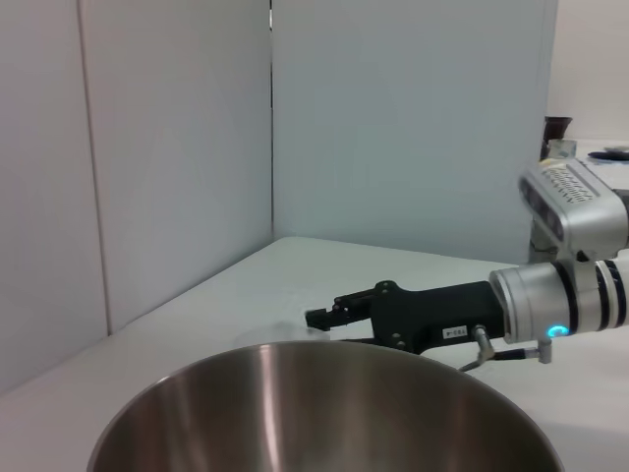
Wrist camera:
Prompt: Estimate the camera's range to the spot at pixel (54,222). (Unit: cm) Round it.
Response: 53 cm

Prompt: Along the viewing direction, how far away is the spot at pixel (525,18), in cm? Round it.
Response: 81 cm

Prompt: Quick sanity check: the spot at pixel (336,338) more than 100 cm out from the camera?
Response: no

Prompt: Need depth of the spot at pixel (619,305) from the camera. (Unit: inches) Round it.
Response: 17 in

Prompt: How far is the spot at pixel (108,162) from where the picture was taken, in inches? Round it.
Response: 23 in

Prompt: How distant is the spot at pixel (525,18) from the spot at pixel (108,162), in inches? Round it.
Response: 23 in

